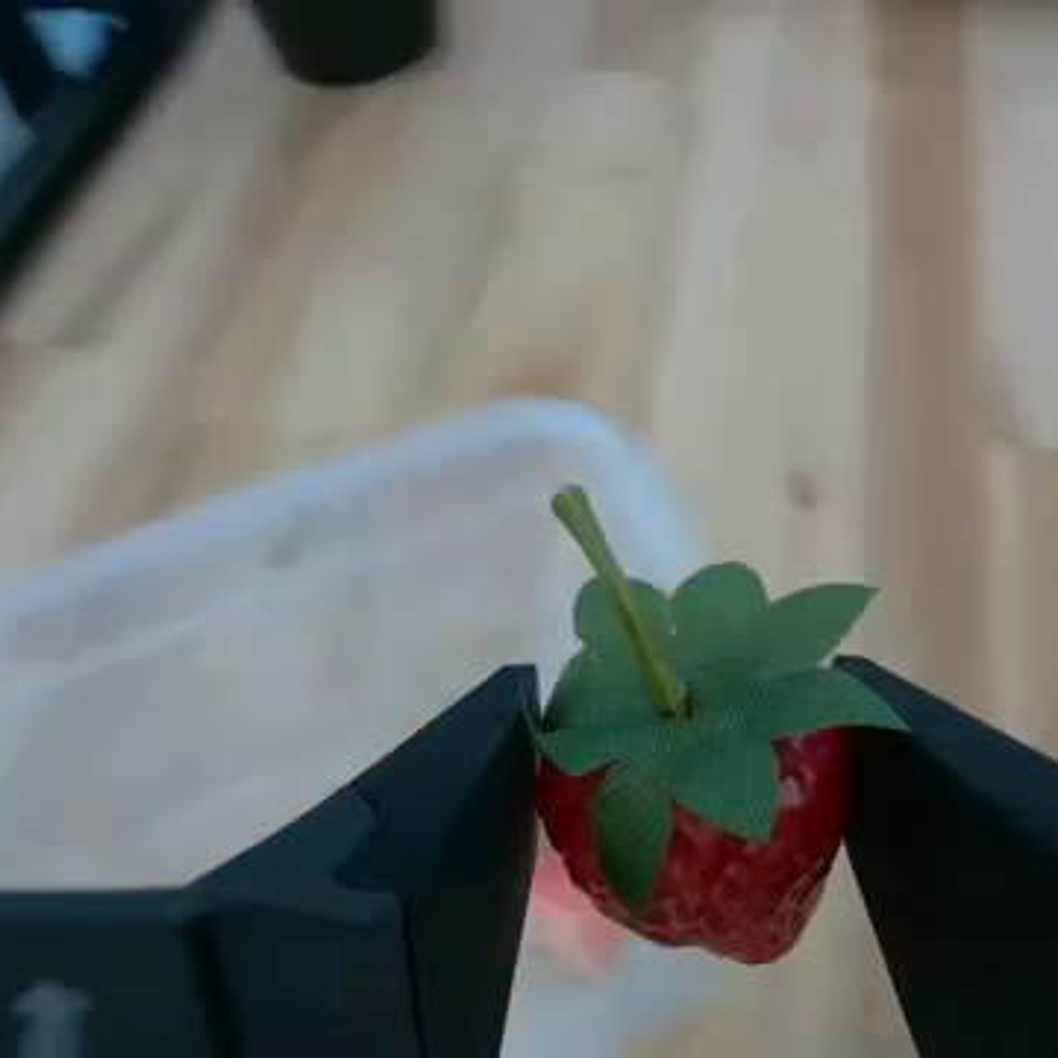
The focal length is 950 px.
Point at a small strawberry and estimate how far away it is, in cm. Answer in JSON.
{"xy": [695, 762], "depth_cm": 8.5}
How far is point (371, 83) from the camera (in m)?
0.423
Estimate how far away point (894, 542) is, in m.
0.286
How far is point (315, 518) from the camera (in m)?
0.296
